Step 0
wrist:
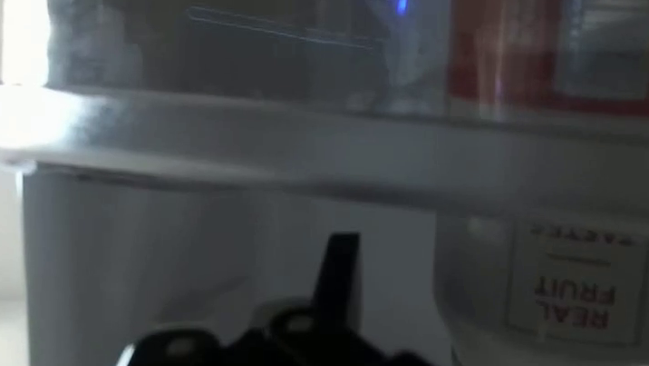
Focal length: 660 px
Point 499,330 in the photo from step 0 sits 0.131 meters from the camera.
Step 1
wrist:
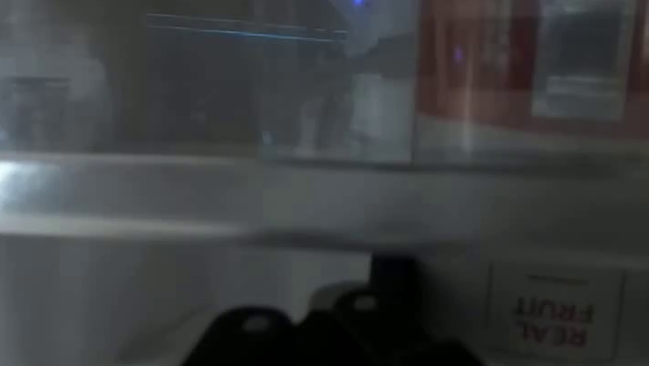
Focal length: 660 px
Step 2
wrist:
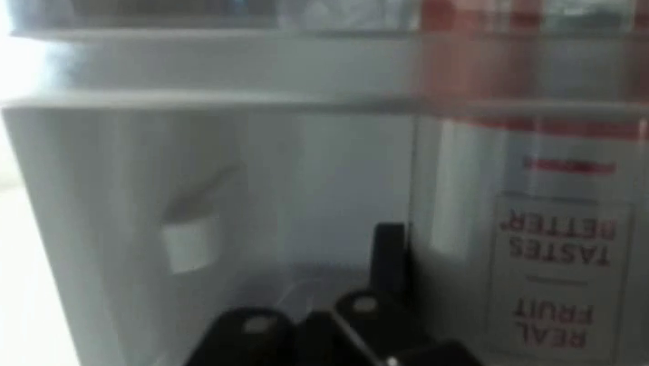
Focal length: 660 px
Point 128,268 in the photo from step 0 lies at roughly 0.187 meters from the camera.
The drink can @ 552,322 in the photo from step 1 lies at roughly 0.121 meters from the camera.
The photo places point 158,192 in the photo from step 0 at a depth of 0.186 meters.
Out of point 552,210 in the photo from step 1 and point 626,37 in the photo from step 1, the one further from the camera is point 626,37 in the photo from step 1.
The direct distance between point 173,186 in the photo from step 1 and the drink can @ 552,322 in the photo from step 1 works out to 0.072 meters.
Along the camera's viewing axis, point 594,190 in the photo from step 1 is 0.089 meters out.
